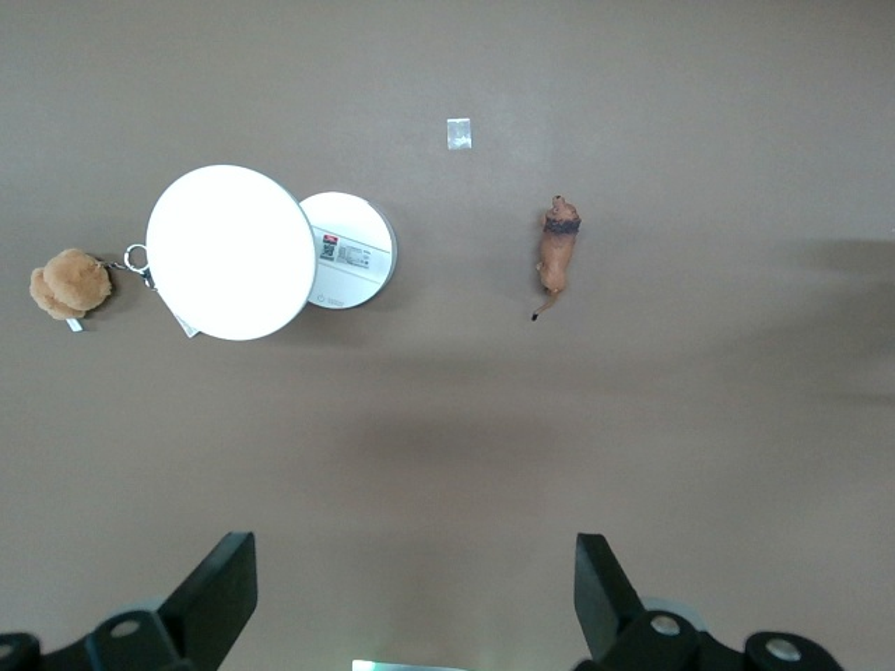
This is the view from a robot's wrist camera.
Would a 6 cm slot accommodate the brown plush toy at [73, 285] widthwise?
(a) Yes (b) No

b

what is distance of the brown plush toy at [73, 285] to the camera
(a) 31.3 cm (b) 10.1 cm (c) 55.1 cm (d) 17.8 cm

c

